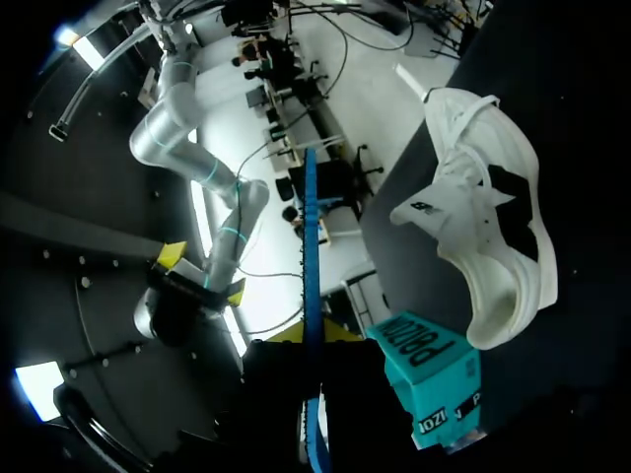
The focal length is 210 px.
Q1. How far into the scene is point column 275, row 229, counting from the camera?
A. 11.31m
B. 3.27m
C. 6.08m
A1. B

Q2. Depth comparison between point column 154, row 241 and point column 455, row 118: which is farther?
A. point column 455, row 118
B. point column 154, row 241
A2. B

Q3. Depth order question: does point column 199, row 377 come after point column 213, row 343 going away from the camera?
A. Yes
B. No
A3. B

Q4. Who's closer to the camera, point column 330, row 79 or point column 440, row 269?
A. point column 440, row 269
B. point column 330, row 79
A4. A

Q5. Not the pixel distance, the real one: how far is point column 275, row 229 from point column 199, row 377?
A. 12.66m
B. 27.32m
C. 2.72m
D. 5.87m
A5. C

